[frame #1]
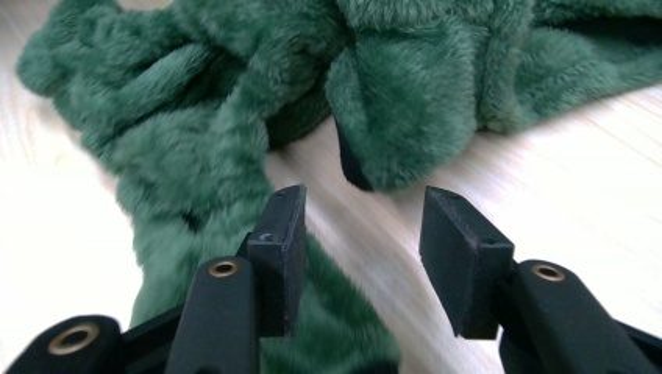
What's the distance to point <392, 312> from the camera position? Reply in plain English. The camera is 11.5 centimetres from point <392, 312>.
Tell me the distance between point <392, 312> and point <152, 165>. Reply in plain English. roughly 10.0 centimetres
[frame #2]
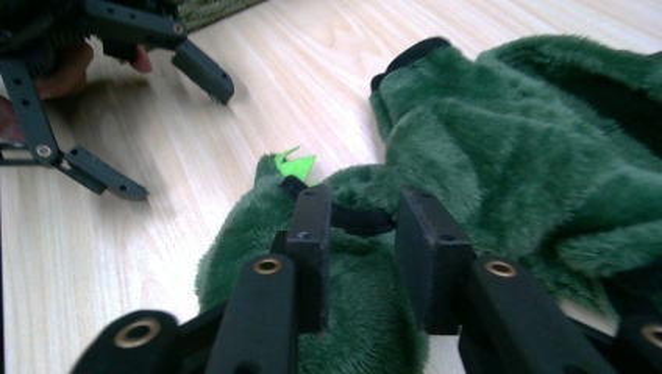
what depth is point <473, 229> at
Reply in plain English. 12.8 centimetres or so.
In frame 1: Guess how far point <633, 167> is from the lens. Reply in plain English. That's 13.0 centimetres.
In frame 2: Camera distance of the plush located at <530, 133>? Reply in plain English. Depth: 13.0 centimetres.
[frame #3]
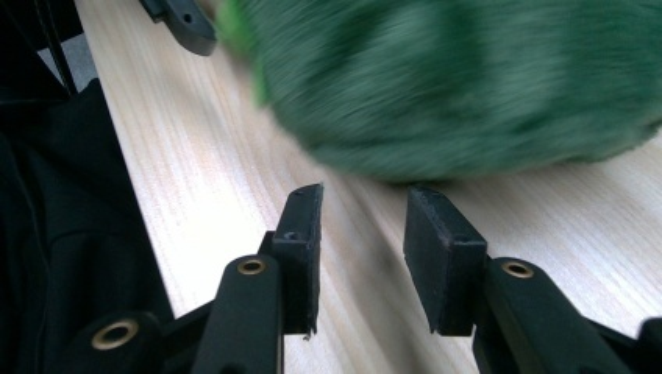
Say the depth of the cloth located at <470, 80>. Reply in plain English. Looks like 9.8 centimetres.
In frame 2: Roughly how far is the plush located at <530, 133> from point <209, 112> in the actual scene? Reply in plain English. Somewhere around 19.1 centimetres.
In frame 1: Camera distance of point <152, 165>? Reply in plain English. About 12.3 centimetres.
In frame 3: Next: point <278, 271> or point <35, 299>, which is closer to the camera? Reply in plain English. Point <278, 271> is closer.
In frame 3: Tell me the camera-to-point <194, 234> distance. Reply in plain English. Around 14.5 centimetres.
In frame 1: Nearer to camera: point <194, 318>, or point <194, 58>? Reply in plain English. Point <194, 318> is in front.
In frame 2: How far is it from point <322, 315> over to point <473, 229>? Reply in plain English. They're about 7.8 centimetres apart.
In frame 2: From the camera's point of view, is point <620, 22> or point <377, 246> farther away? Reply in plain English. Point <620, 22> is the more distant one.
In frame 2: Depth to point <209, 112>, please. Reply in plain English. 23.1 centimetres from the camera.
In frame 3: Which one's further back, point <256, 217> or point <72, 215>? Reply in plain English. Point <72, 215>, by depth.
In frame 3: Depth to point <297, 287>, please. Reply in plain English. Maybe 7.1 centimetres.
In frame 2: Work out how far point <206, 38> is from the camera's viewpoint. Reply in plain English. About 27.6 centimetres.
